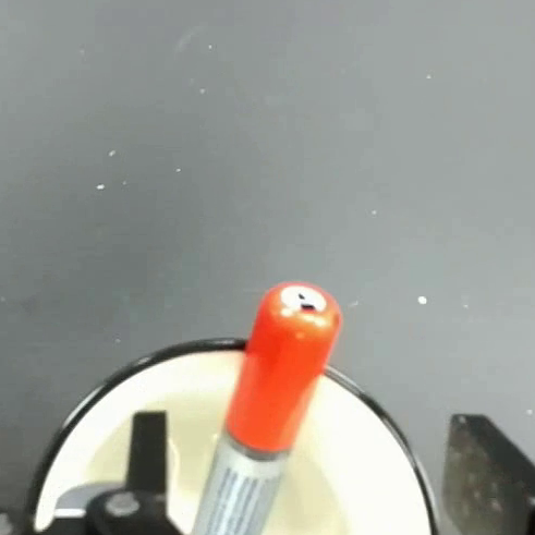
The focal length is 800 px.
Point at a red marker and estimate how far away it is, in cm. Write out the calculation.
Position in the image: (269, 422)
Endpoints: (227, 410), (296, 435)
Size in pixels = sqrt((296 - 227)^2 + (435 - 410)^2) = 73 px
Actual size ≈ 1.7 cm
Distance = focal length * actual size / size in pixels = 800 * 1.7 / 73 = 18.6 cm
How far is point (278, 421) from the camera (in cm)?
17.8
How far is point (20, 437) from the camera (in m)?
0.265
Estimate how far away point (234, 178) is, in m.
0.286
